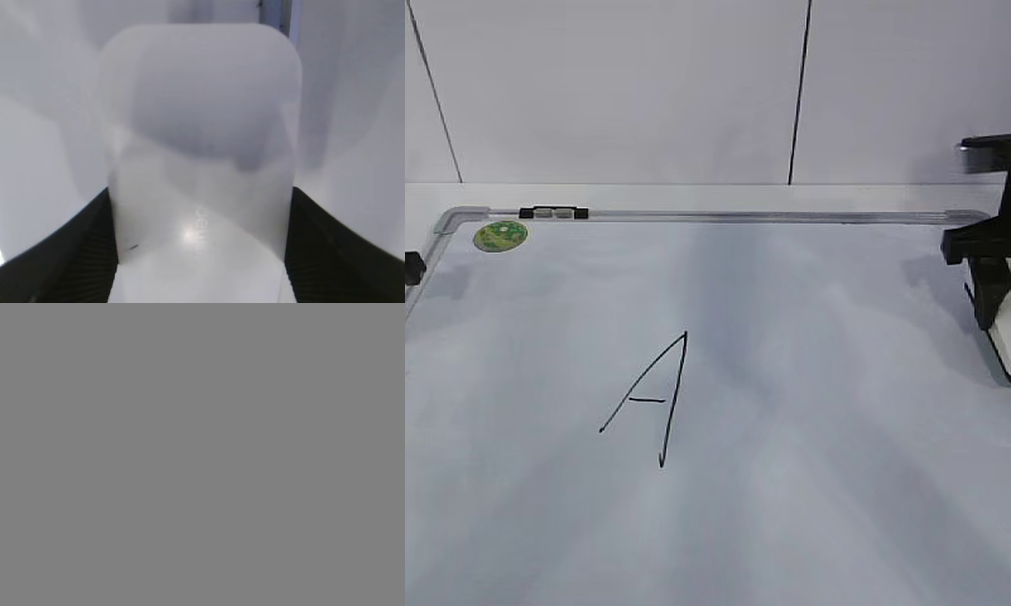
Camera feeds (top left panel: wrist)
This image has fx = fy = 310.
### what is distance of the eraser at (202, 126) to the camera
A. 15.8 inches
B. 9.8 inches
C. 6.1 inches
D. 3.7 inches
D

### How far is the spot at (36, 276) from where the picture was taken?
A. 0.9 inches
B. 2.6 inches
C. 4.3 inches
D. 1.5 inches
B

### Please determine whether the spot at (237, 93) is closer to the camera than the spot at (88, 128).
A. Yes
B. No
A

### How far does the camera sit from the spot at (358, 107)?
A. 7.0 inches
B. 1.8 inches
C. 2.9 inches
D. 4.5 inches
A

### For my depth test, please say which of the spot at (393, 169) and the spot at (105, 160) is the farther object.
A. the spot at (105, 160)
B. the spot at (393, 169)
B

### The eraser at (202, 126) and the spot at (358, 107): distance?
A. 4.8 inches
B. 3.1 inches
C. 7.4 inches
A

